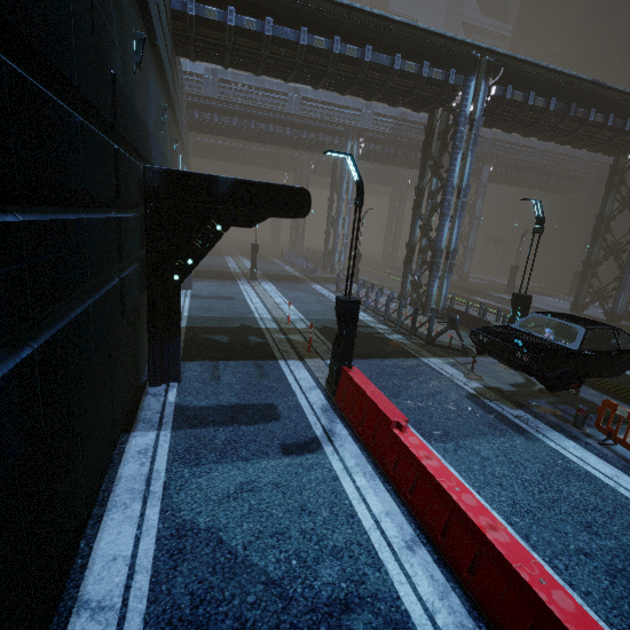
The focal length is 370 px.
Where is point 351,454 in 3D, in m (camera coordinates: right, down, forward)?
(0.69, 2.66, 6.90)

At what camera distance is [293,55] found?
14.6 metres

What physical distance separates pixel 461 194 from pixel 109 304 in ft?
56.0

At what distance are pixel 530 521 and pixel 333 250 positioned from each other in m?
28.4

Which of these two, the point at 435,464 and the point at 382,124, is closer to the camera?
the point at 435,464

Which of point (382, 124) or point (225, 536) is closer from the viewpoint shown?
point (225, 536)

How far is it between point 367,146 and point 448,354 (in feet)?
76.7

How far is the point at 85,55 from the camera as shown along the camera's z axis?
3900 millimetres

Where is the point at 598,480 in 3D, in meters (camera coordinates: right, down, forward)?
(5.40, 3.16, 6.78)

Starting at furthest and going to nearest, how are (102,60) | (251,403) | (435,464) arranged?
1. (251,403)
2. (435,464)
3. (102,60)

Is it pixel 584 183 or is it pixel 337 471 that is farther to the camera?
pixel 584 183

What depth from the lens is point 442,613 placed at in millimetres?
4070

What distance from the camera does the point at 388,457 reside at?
635 cm

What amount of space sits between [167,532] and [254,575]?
1.36 meters

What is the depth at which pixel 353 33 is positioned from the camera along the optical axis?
14588mm

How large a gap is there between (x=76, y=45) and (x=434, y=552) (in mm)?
7143

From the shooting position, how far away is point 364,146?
101 feet

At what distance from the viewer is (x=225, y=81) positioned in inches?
1044

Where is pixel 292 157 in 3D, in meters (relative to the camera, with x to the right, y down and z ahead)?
(-2.57, -18.40, 43.66)

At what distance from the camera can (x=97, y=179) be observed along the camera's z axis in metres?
4.40

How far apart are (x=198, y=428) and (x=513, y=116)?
66.7 ft

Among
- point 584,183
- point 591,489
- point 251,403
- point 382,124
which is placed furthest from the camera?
point 584,183

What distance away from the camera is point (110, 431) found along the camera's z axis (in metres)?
6.05
